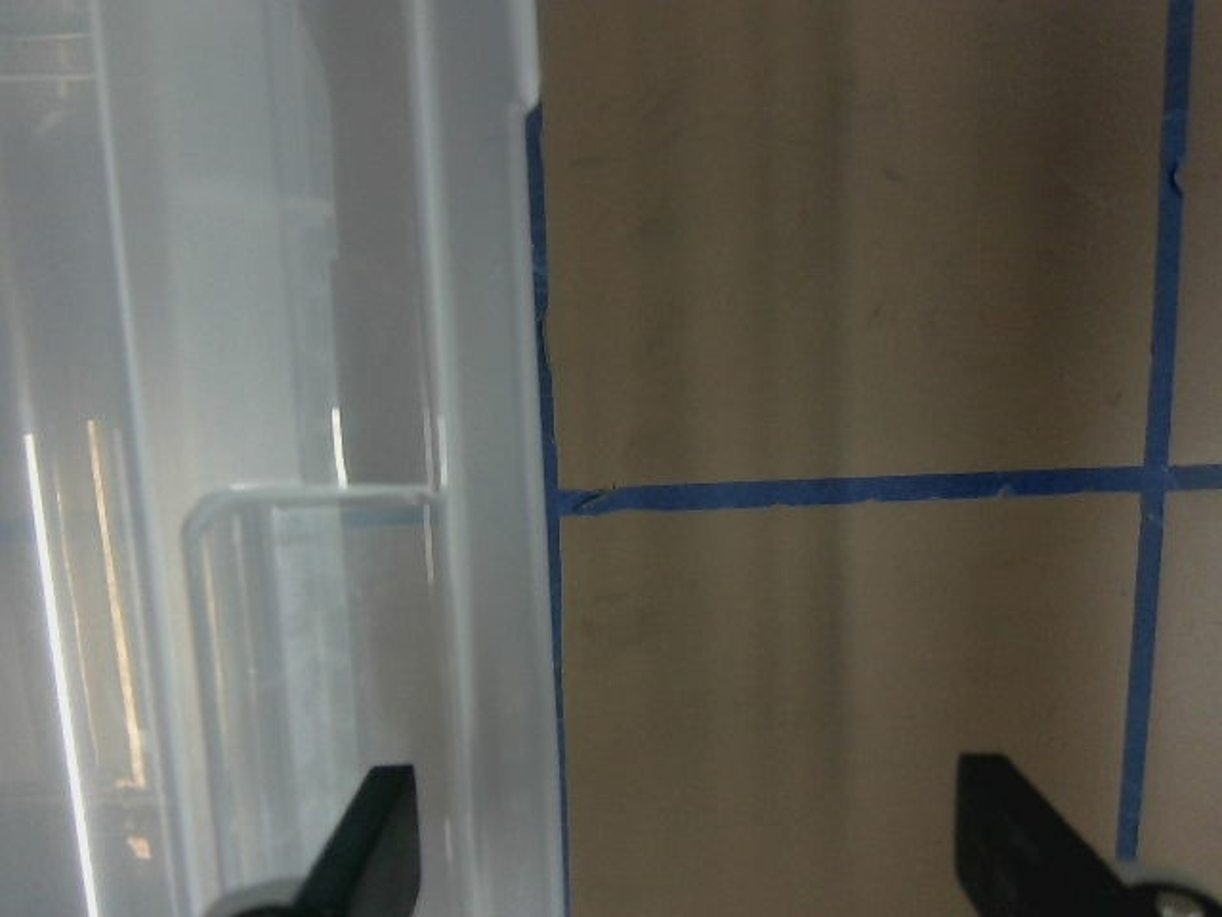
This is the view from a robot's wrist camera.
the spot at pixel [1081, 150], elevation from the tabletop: 0.0 cm.
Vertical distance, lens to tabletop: 32.1 cm.
